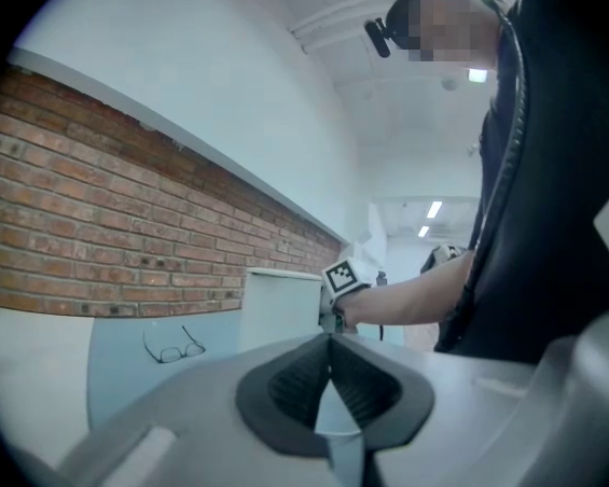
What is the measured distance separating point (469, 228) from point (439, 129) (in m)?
3.421

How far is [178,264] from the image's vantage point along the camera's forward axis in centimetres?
57.5

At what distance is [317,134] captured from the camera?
1223mm

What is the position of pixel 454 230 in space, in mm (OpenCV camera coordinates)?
(4376, -463, 3669)

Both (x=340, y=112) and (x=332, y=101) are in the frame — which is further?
(x=340, y=112)

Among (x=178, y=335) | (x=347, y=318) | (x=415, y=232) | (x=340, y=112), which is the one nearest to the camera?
(x=347, y=318)

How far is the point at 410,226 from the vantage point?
4.442m

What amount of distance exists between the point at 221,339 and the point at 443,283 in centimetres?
61.8

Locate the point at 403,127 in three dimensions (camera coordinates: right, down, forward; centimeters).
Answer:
(142.6, -176.1, 189.1)

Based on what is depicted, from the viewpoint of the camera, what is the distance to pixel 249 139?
2.269 ft

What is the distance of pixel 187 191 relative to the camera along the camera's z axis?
598 millimetres

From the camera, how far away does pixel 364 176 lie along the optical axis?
2.176 m

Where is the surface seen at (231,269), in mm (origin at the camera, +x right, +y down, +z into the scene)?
(-373, 130, 790)

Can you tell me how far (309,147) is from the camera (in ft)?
3.731

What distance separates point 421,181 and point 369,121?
43.20 inches

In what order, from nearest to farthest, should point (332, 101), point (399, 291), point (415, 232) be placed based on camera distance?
point (399, 291)
point (332, 101)
point (415, 232)

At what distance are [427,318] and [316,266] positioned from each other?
133.3 centimetres

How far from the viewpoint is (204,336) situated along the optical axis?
0.457 metres

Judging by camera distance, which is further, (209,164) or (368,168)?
(368,168)

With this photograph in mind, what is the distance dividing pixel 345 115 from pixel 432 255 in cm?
204.1

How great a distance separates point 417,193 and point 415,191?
0.041m

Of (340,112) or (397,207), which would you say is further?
(397,207)

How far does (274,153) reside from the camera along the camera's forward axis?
0.838m
